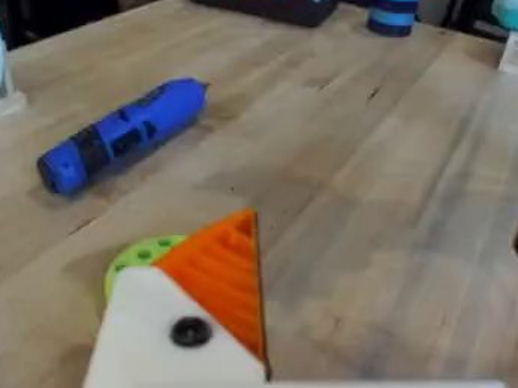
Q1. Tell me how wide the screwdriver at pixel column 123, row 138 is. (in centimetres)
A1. about 4.4 cm

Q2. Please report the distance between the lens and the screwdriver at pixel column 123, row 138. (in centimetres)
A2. about 48.1 cm

